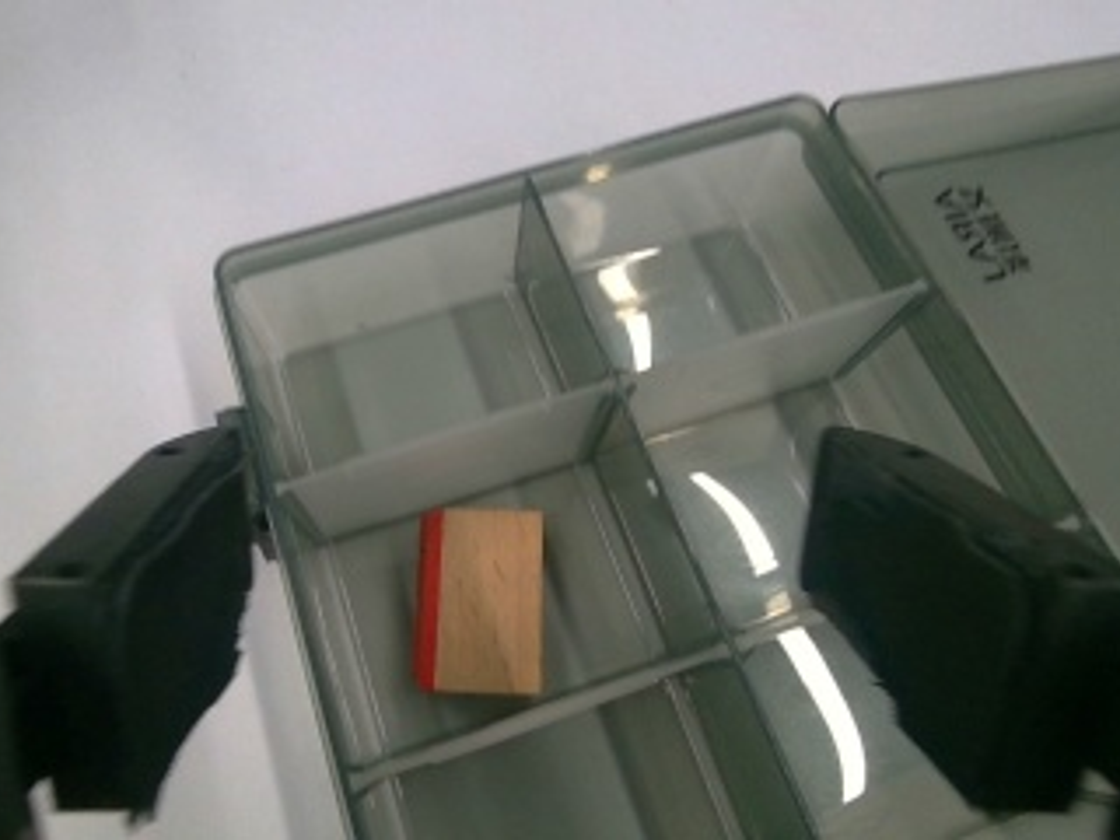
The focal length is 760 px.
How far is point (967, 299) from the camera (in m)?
0.165
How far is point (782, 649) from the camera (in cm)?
15.9
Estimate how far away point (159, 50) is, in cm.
22.0
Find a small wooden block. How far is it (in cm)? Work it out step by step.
Location: (481, 600)
Edge pixels: (476, 695), (482, 509)
Span in pixels = sqrt((482 - 476)**2 + (695 - 509)**2) = 186 px
Physical span ~ 3.5 cm
Depth = focal length * physical span / span in pixels = 760 * 3.5 / 186 = 14.3 cm
